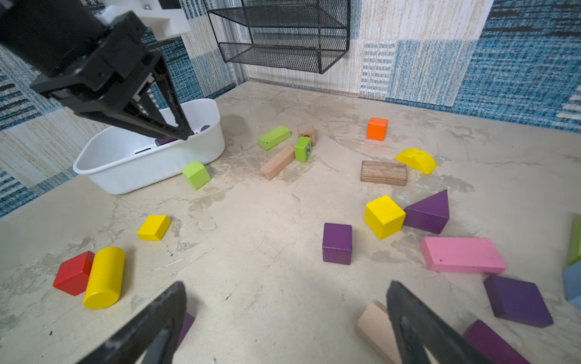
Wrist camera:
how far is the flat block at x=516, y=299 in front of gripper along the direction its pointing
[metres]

About 0.049 m.

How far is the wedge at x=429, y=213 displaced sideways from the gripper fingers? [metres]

Right 0.151 m.

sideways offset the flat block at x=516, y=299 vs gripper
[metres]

Right 0.190 m.

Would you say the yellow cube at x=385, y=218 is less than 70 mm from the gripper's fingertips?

No.

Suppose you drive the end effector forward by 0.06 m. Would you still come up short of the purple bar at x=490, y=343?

No.

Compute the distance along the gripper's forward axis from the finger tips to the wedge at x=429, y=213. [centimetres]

About 12.0 cm.

